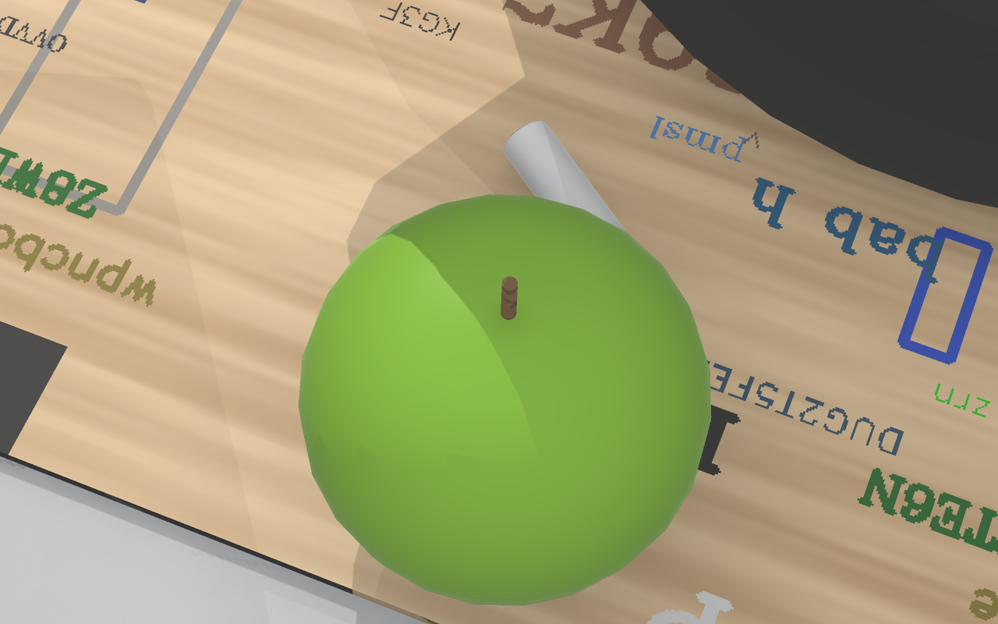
What margin of depth does the surface at (932, 51) have over the surface at (438, 483)?
1) 9.5 cm
2) 15.6 cm
3) 25.7 cm
Answer:
1)
depth check: the surface at (503, 340) vs the surface at (2, 51), which is farther
1) the surface at (503, 340)
2) the surface at (2, 51)
Answer:
2)
Please identify which of the surface at (645, 469) and the surface at (139, 189) is nearest the camera.
1) the surface at (645, 469)
2) the surface at (139, 189)
Answer:
1)
How far off is the surface at (653, 427) from whoever took this picture?
1) 34.3 cm
2) 21.3 cm
Answer:
1)
